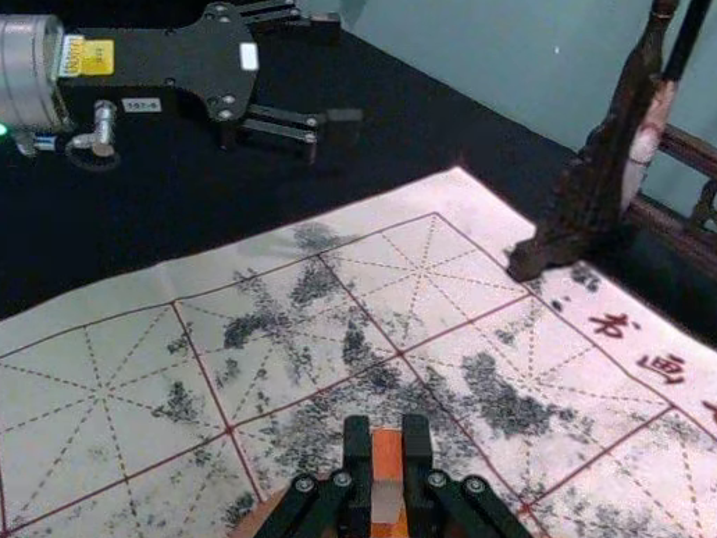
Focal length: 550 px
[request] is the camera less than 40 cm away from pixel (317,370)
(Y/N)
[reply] Y
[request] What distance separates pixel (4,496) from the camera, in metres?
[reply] ~0.239 m
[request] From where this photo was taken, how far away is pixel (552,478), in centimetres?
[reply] ~24.7 cm
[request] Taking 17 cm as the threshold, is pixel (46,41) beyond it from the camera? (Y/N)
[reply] Y
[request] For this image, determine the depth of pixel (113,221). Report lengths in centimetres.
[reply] ~39.1 cm
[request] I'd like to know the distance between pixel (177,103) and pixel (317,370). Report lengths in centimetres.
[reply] ~15.6 cm
